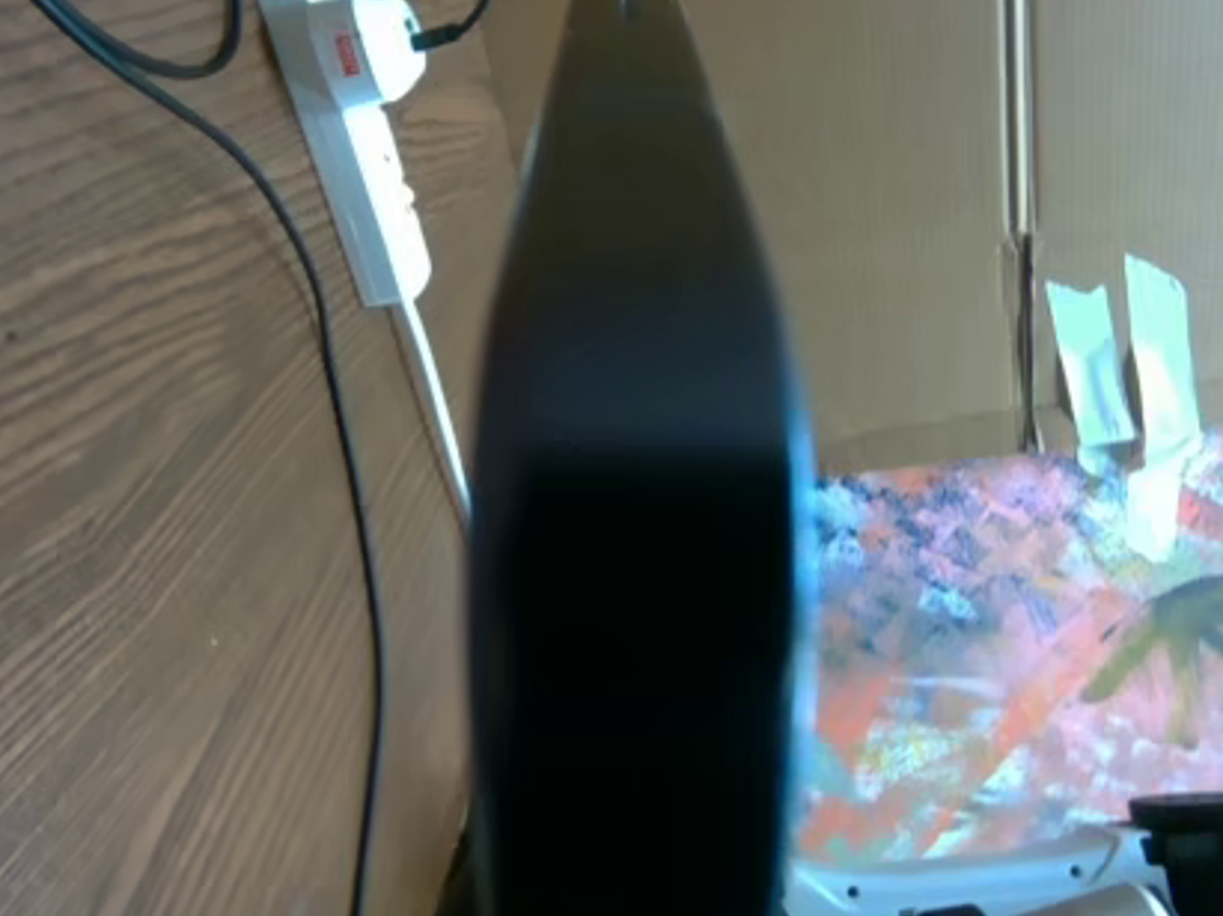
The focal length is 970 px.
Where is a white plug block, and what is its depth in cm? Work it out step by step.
Pixel: (340, 28)
Edge pixels: (300, 126), (410, 88)
Span in pixels = √((410 − 300)² + (126 − 88)²) = 116 px
Physical span ≈ 5.7 cm
Distance = focal length × physical span / span in pixels = 970 × 5.7 / 116 = 47.7 cm
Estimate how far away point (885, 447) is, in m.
0.970
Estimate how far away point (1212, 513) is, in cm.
98.9
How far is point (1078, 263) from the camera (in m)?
0.872
